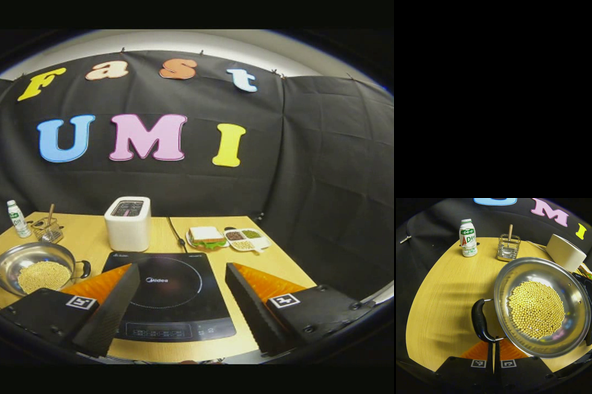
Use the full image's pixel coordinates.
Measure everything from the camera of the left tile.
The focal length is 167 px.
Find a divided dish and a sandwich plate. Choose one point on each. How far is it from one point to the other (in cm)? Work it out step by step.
Divided dish: at (246, 239), depth ≈ 56.4 cm
Sandwich plate: at (206, 236), depth ≈ 52.4 cm
Gap across the image ≈ 16.1 cm
Depth gap = 56.4 - 52.4 = 4.0 cm
Total distance = √(gap across the image² + depth gap²) = √(16.1² + 4.0²) = 16.6 cm
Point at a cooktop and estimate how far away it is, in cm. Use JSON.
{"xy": [169, 295], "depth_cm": 28.7}
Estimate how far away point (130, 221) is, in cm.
43.0
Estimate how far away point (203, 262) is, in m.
0.40
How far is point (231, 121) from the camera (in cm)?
66.6
